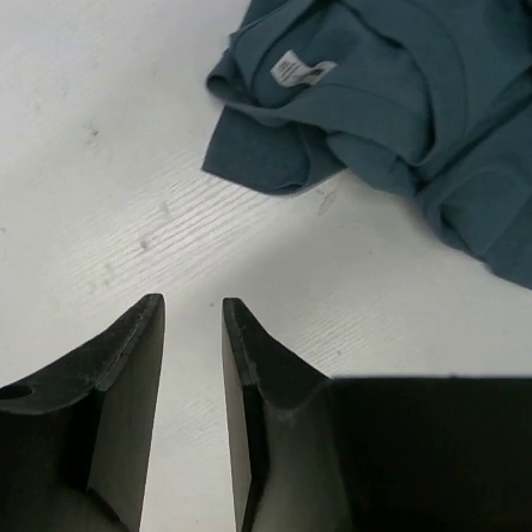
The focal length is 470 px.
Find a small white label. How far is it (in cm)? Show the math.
Pixel: (290, 71)
Edge pixels: (275, 65), (322, 78)
Apparent size = √((322 - 275)² + (78 - 65)²) = 49 px
Real size ≈ 2.7 cm
Distance from the camera = focal length · real size / apparent size = 470 · 2.7 / 49 = 25.9 cm
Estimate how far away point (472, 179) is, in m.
0.27
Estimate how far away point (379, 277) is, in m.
0.31
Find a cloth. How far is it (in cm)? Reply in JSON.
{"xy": [434, 76], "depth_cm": 23.5}
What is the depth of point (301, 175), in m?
0.30
